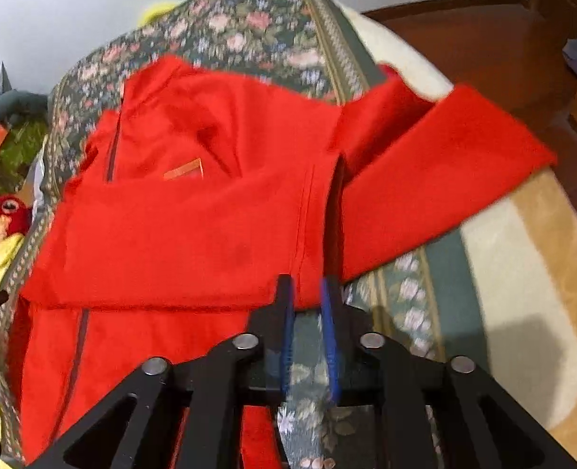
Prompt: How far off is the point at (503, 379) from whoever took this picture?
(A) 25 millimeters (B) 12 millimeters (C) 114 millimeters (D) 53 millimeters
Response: (C) 114 millimeters

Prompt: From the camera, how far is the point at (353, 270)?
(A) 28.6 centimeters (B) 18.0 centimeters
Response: (B) 18.0 centimeters

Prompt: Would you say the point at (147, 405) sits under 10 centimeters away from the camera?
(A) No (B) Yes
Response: (B) Yes

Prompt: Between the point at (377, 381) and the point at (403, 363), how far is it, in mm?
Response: 8 millimeters

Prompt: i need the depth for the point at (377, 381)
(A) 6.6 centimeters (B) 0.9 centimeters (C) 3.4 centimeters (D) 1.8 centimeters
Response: (A) 6.6 centimeters

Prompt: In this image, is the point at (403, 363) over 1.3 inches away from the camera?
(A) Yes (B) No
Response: (A) Yes

